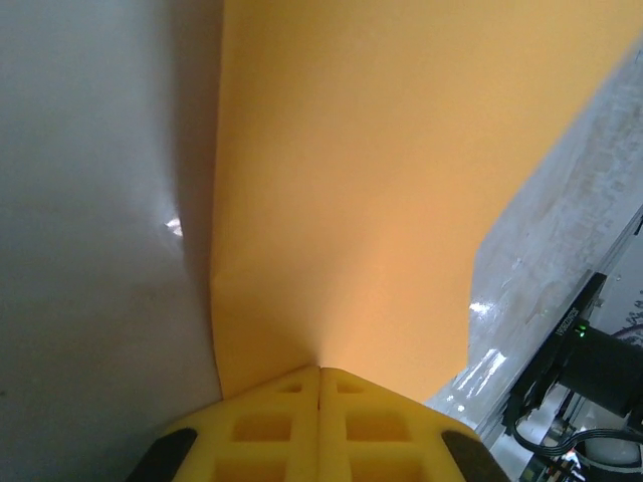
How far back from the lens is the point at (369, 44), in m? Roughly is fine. The camera is 0.07 metres from the point at (369, 44).
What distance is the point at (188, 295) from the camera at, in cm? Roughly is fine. The camera is 6 centimetres from the point at (188, 295).
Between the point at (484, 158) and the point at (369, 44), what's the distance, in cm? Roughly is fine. About 6 centimetres.
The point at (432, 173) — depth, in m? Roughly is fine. The camera is 0.10 metres from the point at (432, 173).
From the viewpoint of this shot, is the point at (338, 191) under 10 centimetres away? yes
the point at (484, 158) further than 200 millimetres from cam no
